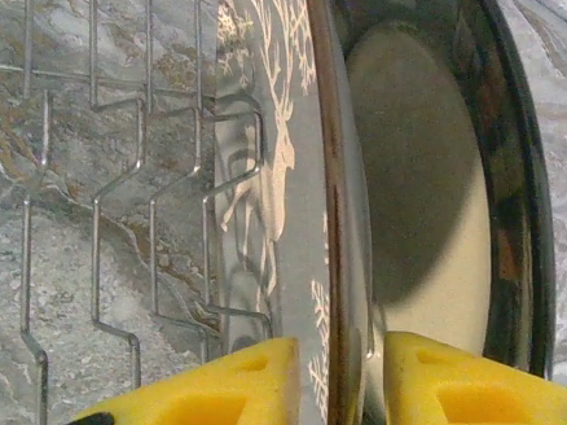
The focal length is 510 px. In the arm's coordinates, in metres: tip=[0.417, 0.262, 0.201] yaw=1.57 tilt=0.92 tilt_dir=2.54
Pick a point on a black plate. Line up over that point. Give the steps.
Black plate: at (440, 12)
Spot straight below the gripper: (109, 333)
Error right in the picture ≈ 0.041 m
Error up in the picture ≈ 0.092 m
Picture right, in the arm's axes = (cos(yaw), sin(yaw)) = (cos(1.57), sin(1.57)) = (0.001, 1.000)
Picture up, in the arm's axes = (-sin(yaw), cos(yaw)) = (-1.000, 0.001)
Move = error right × picture right + error up × picture up = 0.041 × (0.001, 1.000) + 0.092 × (-1.000, 0.001) = (-0.092, 0.041) m
New position = tip + move = (0.417, 0.262) + (-0.092, 0.041) = (0.325, 0.303) m
Length of the move = √((-0.092)² + 0.041²) = 0.101 m
Already lined up (within 0.02 m)? 0.101 ≥ 0.02, so no
